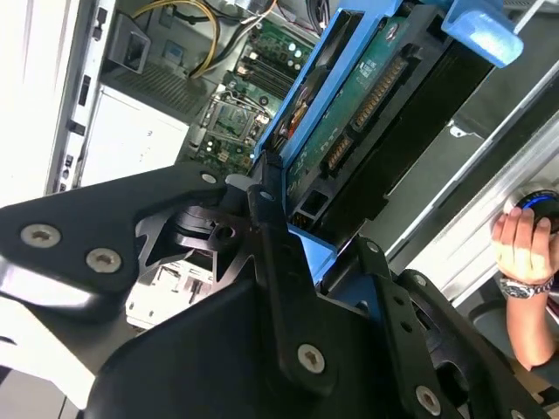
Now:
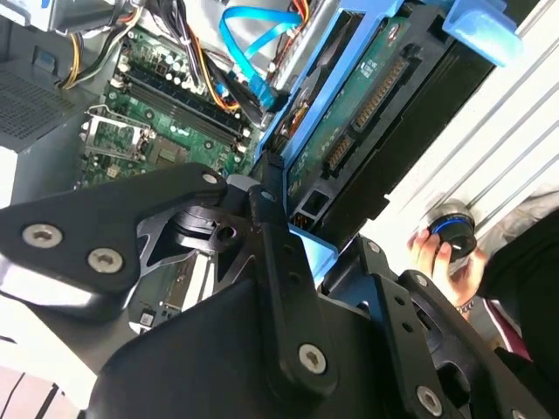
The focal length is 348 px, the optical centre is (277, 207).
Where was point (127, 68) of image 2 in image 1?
[256, 56]
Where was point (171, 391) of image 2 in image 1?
on the gripper
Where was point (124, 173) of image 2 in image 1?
[232, 158]
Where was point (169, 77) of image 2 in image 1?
[290, 63]
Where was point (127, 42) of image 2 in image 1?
[255, 33]
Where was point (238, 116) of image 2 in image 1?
hidden
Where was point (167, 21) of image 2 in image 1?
[312, 8]
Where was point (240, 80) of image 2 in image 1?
hidden
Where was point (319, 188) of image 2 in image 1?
moved
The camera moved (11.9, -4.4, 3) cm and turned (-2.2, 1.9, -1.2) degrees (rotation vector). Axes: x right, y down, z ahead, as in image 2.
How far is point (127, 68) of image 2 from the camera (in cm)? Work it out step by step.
Same point in image 1: (256, 56)
Lens distortion: small
Corrected for the turn = (256, 56) rotated by (2.2, -1.9, 1.2) degrees = (247, 39)
Parallax in x = 247 - 127 = 120 px
Pixels from centre = 247 - 277 = -30 px
Depth = (focal length * move right - pixels from centre * move ahead) / parallax = (348 * 11.9 - (-30) * 3) / 120 = (4141.2 - (-90)) / 120 = 4231.2 / 120 = 35.3 cm
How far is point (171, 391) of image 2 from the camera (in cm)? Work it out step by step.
Same point in image 1: it moves with the camera, so can't triangulate
Estimated depth ~ 5.4 cm
